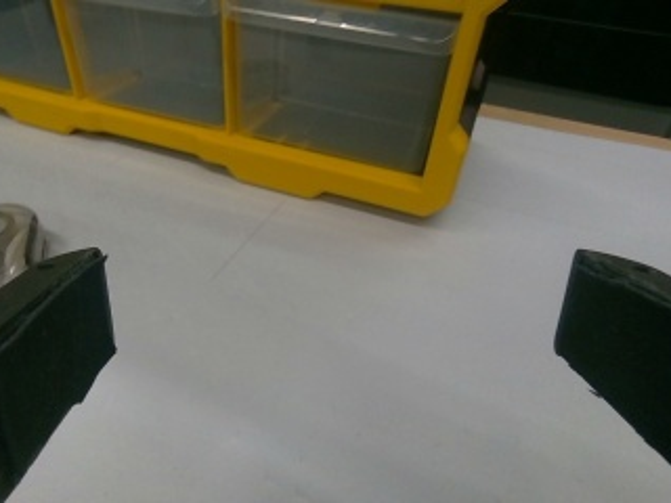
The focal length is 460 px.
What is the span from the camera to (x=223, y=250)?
8.97 inches

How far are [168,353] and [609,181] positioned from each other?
30.8cm

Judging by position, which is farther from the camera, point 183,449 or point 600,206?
point 600,206

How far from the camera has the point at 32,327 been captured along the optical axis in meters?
0.060

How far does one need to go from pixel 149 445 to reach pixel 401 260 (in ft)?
0.470

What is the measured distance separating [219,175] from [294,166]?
57mm

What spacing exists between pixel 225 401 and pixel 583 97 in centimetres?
149.8

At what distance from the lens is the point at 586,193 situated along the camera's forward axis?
0.310 m

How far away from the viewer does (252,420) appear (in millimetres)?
156

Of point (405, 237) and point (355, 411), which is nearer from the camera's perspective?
point (355, 411)

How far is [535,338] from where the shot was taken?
0.662 ft

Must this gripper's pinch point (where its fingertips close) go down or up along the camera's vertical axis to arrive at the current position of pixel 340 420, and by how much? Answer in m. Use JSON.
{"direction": "down", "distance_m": 0.053}

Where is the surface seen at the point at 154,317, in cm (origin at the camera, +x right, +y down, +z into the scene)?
(-7.7, 2.8, 18.8)

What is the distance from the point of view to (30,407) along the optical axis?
0.060 meters

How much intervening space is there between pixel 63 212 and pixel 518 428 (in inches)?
9.52

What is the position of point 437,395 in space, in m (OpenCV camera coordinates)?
(0.037, 0.054, 0.174)

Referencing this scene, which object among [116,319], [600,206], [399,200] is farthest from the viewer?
[600,206]

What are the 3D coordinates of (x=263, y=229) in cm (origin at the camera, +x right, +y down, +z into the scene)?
(-4.0, -1.2, 24.5)

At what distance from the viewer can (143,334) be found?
0.591ft

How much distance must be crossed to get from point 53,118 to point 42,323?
307 millimetres

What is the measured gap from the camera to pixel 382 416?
0.164 metres

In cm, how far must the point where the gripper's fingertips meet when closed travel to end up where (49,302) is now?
6.4

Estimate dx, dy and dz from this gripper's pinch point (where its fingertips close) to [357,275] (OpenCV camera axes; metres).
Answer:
(0.012, 0.005, 0.110)

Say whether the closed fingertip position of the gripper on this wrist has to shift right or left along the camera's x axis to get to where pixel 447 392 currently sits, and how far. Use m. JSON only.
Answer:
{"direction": "right", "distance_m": 0.043}

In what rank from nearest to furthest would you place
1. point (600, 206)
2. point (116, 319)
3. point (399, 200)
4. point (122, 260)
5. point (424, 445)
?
point (424, 445) < point (116, 319) < point (122, 260) < point (399, 200) < point (600, 206)

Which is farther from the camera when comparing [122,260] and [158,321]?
[122,260]

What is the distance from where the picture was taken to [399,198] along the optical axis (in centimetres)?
25.1
